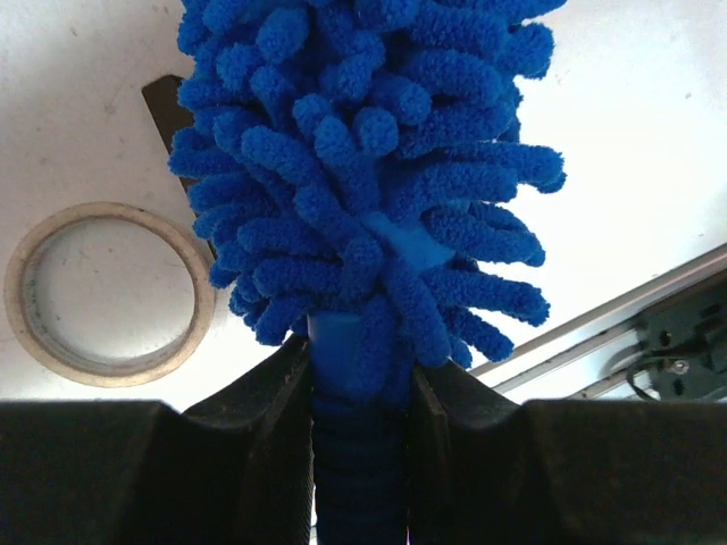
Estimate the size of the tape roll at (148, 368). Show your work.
Physical size ≈ 9.4 cm
Opposite edges: (15, 249), (200, 341)
Apparent size = √((200 - 15)² + (341 - 249)²) = 207 px
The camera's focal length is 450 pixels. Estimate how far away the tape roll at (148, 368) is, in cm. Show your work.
Distance from the camera = focal length · physical size / apparent size = 450 · 9.4 / 207 = 20.4 cm
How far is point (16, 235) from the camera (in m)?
0.21
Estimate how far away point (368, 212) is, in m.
0.10
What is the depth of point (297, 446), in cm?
8.3
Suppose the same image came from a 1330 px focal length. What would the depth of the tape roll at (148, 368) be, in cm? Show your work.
Distance from the camera = focal length · physical size / apparent size = 1330 · 9.4 / 207 = 60.4 cm
